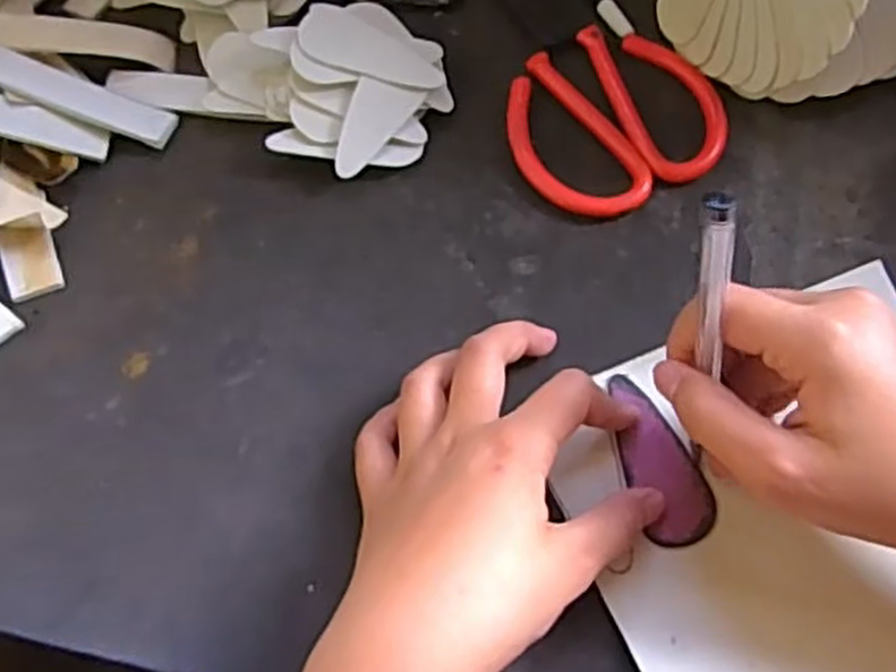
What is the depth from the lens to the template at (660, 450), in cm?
34.7
